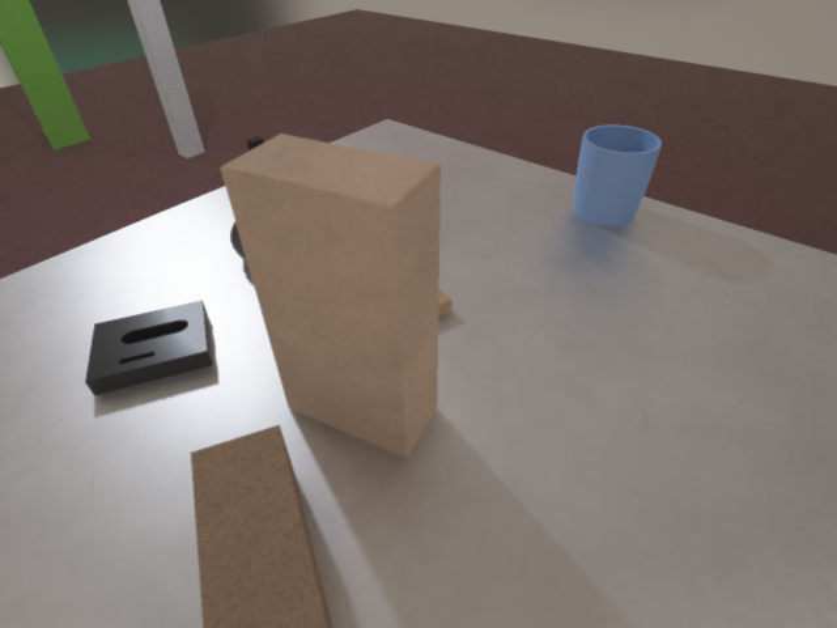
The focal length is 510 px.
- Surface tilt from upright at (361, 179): 90 deg
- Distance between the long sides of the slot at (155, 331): 0.016 meters
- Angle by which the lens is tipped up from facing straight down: 49 deg
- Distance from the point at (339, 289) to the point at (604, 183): 0.349 meters
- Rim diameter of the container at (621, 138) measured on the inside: 0.067 meters
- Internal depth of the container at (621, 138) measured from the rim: 0.075 meters
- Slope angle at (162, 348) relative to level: 0 deg
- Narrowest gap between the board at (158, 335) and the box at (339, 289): 0.077 meters
